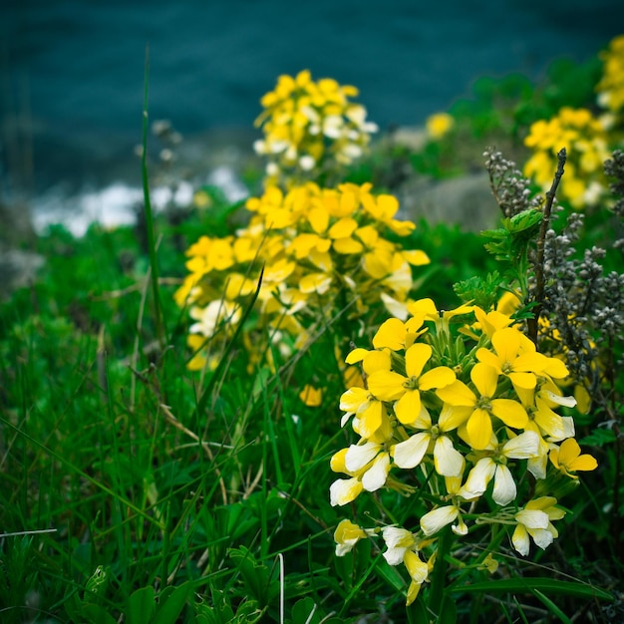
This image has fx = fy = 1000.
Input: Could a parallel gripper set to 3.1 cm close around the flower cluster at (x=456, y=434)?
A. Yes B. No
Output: B
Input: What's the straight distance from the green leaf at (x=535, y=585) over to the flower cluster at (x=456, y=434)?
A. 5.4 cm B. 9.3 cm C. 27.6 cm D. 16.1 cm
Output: A
